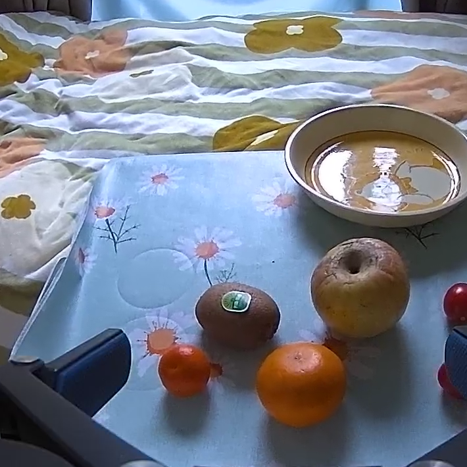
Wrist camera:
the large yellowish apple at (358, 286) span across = 6.9cm
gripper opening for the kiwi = 6.3cm
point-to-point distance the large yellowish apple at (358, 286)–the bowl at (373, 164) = 22.2cm
